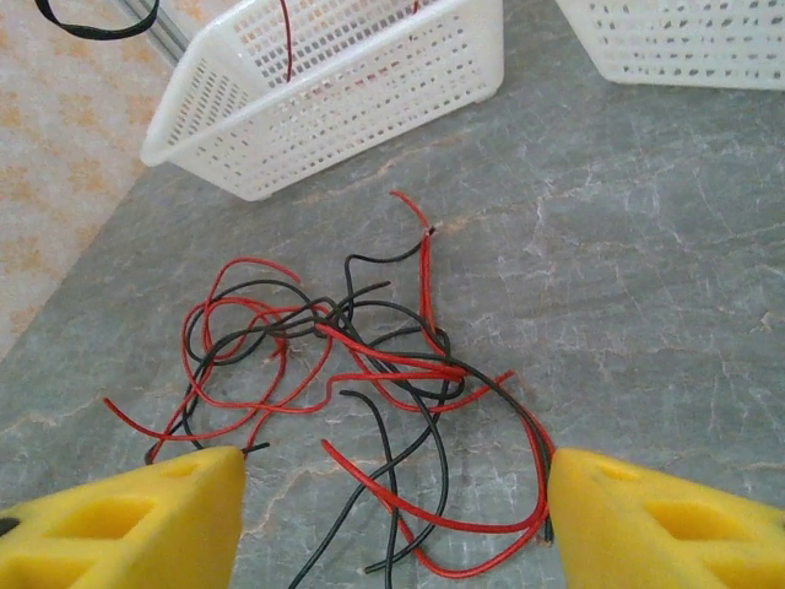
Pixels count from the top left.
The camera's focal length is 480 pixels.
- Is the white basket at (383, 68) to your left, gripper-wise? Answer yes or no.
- yes
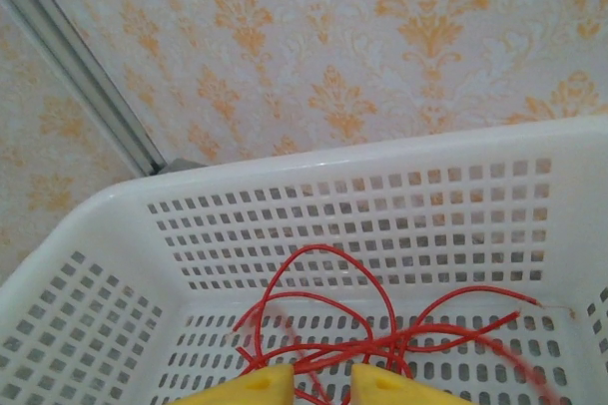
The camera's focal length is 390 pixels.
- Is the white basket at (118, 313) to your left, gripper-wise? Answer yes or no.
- yes
